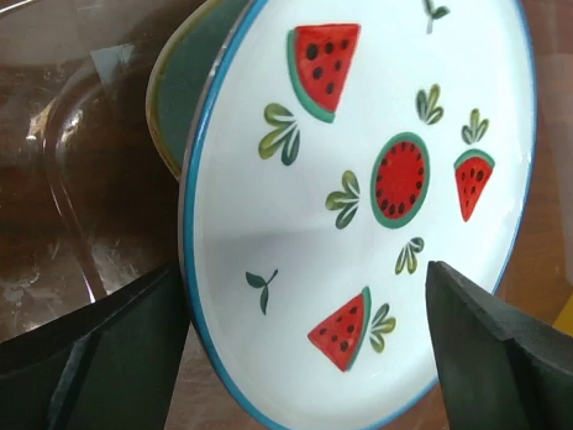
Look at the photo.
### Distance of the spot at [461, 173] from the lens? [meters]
0.209 m

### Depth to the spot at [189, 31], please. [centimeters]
16.0 cm

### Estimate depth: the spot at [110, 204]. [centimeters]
19.0 cm

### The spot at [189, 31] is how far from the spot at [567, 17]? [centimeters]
28.8 cm

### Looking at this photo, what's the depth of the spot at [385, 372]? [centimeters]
21.1 cm

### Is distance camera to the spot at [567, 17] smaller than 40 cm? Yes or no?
yes

